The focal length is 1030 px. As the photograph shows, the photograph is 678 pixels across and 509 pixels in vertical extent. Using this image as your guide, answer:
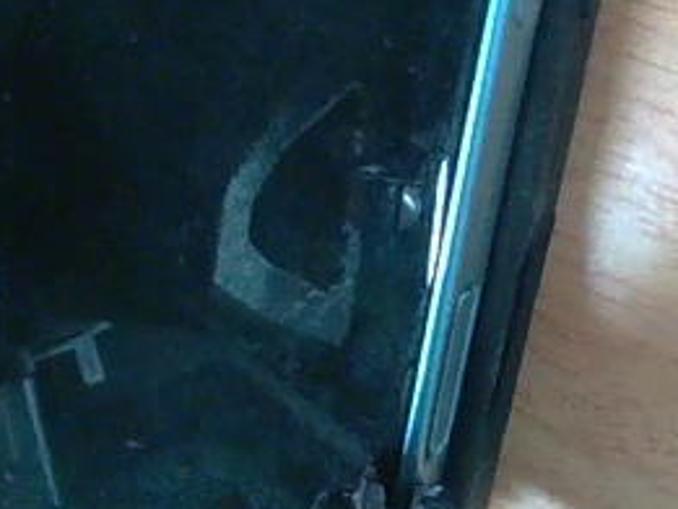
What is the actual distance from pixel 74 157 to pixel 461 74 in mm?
51

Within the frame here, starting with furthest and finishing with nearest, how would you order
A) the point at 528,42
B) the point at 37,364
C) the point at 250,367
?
1. the point at 37,364
2. the point at 250,367
3. the point at 528,42

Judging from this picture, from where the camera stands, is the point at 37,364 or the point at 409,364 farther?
the point at 37,364

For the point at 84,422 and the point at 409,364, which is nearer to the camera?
the point at 409,364

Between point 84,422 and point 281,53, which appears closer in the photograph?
point 281,53

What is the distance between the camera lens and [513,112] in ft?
0.297

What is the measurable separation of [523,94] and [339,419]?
0.040 metres

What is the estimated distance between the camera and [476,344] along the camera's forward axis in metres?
0.099

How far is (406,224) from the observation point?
97 millimetres

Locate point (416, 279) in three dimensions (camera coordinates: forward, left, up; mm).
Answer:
(98, -8, -2)

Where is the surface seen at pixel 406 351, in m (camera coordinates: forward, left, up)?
(0.101, -0.007, -0.009)

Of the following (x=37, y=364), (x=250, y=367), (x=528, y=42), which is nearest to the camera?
(x=528, y=42)

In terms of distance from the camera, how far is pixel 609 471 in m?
0.104

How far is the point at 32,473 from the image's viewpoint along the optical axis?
0.454ft

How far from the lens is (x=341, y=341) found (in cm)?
10.5

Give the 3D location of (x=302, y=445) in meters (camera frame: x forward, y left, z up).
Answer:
(0.112, 0.004, -0.020)

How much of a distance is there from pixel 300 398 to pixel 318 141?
0.028 meters

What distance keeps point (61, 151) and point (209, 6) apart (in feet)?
0.094

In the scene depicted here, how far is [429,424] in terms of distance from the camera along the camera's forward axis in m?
0.100

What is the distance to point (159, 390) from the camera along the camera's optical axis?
121 mm

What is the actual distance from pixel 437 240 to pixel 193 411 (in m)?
0.040

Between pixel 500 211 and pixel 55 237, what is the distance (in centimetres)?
5.7

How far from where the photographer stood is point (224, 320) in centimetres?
11.3
